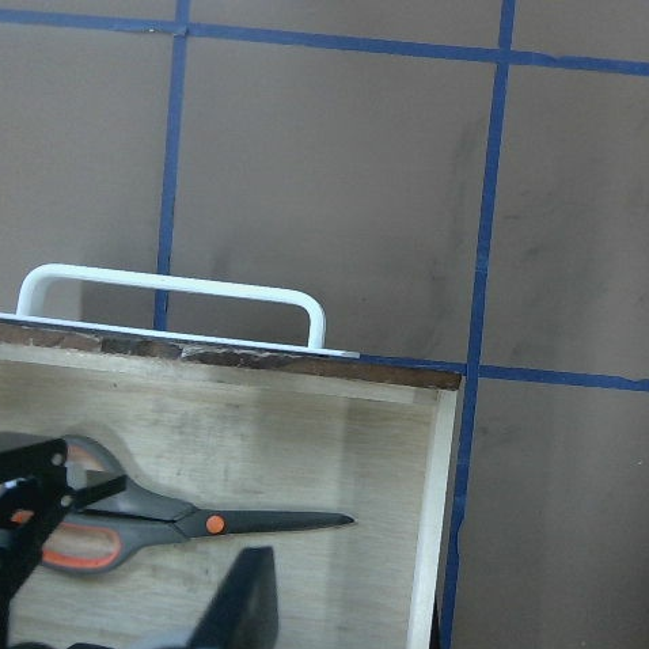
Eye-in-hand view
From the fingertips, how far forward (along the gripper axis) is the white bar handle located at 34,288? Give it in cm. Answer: Roughly 19.2 cm.
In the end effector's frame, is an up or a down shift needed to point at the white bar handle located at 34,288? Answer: Up.
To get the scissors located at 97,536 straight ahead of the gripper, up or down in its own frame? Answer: Down.
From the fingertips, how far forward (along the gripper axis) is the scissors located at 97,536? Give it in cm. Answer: Roughly 20.4 cm.
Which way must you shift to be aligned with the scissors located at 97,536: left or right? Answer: Left.
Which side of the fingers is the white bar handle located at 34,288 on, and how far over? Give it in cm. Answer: 22.2 cm to the left.
